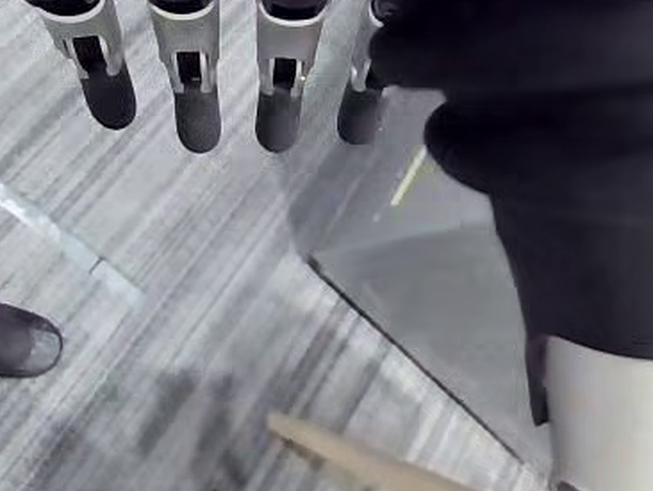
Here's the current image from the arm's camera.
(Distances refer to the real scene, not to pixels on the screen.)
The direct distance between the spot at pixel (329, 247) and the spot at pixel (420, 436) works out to 28 centimetres.
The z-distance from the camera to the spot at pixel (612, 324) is 7 centimetres.
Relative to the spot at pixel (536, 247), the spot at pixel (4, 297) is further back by 45 centimetres.
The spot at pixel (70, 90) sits 57 centimetres from the camera.
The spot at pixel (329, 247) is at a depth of 70 centimetres.
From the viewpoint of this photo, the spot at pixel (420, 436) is 74 centimetres away.
